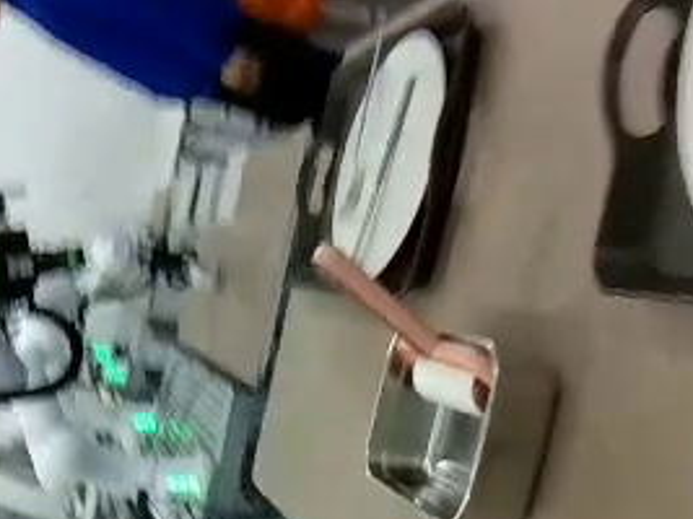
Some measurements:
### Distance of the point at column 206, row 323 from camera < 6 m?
Yes

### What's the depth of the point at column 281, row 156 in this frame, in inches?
Around 86.5 in

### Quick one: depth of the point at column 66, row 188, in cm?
Around 458.6 cm

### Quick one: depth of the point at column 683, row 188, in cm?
Around 53.8 cm

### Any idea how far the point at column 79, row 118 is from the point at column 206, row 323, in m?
Around 2.250 m

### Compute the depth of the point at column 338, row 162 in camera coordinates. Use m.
Around 1.166 m

